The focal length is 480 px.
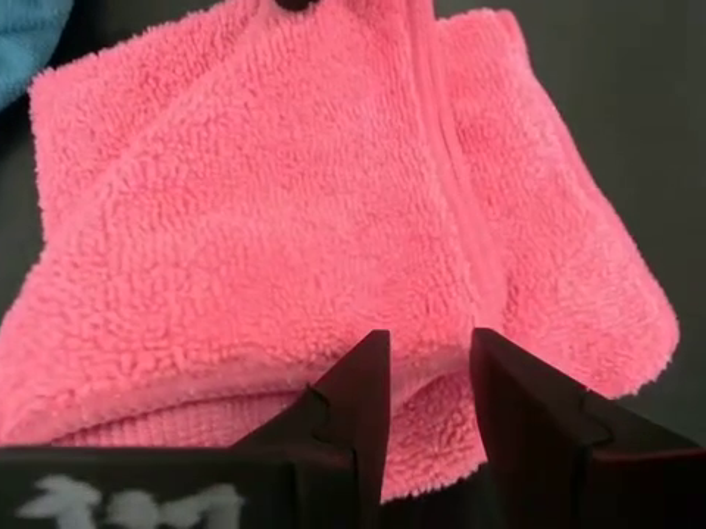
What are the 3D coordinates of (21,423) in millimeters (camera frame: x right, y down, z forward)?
(-65, 32, 97)

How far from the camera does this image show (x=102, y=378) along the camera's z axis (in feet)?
0.331

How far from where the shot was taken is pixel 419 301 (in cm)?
12.0

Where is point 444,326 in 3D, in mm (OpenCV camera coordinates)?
(23, 16, 117)

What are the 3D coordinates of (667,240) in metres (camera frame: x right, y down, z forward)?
(0.102, -0.008, 0.147)

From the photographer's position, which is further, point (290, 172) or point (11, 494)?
point (290, 172)

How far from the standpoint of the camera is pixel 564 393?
0.070 metres

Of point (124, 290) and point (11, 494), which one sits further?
point (124, 290)

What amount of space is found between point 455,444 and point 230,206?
0.084 meters

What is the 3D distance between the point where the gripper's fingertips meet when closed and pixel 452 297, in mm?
18

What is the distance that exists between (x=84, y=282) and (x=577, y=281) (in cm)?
12.6

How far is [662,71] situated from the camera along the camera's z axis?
171mm

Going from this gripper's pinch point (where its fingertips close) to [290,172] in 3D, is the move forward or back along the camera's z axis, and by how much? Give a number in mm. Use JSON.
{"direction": "forward", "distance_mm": 25}

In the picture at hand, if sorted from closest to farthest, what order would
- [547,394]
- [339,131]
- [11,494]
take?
1. [11,494]
2. [547,394]
3. [339,131]

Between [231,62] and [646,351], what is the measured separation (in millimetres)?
144

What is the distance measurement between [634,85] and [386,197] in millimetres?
113

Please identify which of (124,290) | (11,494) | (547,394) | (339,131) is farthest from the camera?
(339,131)

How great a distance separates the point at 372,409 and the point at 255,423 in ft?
0.158

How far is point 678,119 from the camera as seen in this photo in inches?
6.42

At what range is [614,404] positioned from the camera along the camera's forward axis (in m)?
0.066

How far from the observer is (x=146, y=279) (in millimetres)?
112

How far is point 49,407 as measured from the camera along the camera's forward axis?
0.322 ft

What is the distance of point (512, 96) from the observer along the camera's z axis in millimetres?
151

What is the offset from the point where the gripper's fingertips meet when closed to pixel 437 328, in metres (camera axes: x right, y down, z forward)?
(0.004, -0.003, 0.009)

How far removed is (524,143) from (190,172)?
0.099m

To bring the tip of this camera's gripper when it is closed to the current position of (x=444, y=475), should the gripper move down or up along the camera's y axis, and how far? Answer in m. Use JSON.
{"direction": "down", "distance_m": 0.034}
